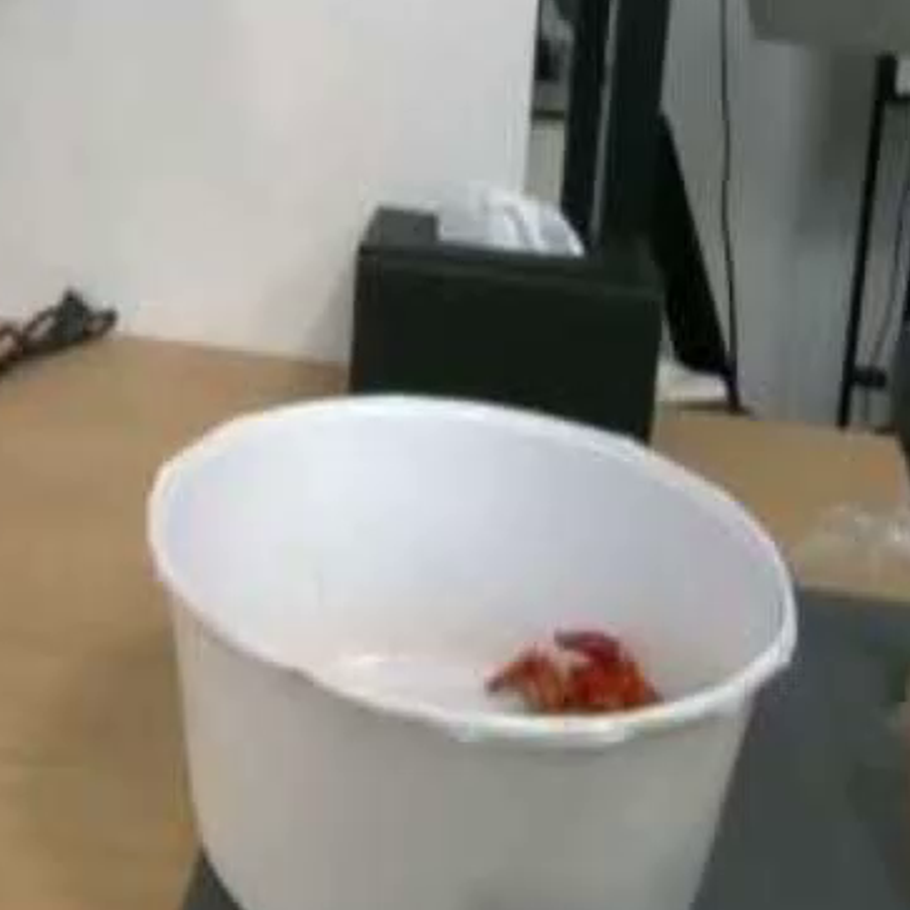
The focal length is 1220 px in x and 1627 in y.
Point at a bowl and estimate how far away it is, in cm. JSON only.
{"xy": [462, 853], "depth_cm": 36.9}
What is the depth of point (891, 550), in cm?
70.3
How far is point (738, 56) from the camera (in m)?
2.78
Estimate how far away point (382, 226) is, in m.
0.87
